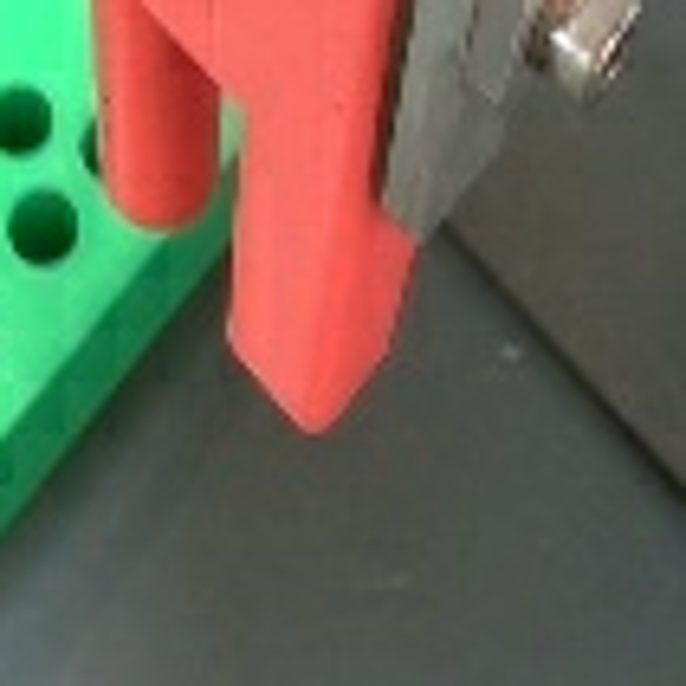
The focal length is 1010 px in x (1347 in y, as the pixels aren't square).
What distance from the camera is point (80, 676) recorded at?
1.013ft

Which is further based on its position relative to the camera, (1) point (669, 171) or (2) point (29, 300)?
(1) point (669, 171)

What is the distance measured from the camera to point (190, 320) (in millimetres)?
357

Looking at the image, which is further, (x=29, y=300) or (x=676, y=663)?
(x=676, y=663)

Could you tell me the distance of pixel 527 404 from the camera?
0.374m

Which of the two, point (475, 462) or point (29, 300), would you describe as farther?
point (475, 462)

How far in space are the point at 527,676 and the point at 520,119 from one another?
0.463ft

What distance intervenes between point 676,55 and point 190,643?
0.703 feet

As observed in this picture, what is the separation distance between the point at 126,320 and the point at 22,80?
0.228 feet

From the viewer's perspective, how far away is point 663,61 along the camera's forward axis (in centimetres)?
35.0

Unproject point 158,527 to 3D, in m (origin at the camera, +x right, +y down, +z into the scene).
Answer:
(-0.060, 0.044, 0.329)

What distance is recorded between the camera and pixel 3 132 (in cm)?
32.7

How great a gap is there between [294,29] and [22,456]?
0.202 m

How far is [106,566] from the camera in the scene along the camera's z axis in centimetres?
32.2

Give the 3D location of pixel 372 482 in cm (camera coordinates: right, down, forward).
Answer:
(0.9, 3.4, 35.2)

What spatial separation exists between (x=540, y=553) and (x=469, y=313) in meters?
0.068

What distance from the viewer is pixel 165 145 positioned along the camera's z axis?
181 mm

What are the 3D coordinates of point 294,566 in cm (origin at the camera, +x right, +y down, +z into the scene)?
(-1.7, 5.3, 33.6)

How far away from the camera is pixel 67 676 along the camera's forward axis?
308mm

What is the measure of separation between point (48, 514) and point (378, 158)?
219 millimetres

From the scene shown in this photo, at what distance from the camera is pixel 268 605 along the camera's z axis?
329 mm
